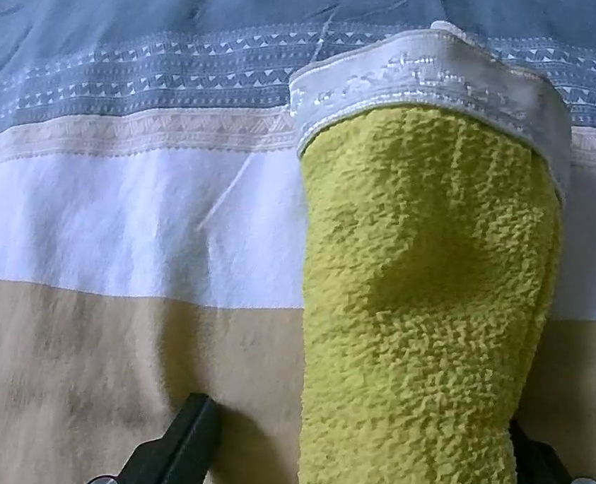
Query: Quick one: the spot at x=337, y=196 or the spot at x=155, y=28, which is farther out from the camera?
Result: The spot at x=155, y=28
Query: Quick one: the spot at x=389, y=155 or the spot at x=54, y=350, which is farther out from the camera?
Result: The spot at x=54, y=350
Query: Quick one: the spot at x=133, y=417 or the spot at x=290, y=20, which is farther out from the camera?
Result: The spot at x=290, y=20
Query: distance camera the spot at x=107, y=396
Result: Roughly 10.6 cm
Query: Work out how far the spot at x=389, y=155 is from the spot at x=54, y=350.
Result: Roughly 11.0 cm
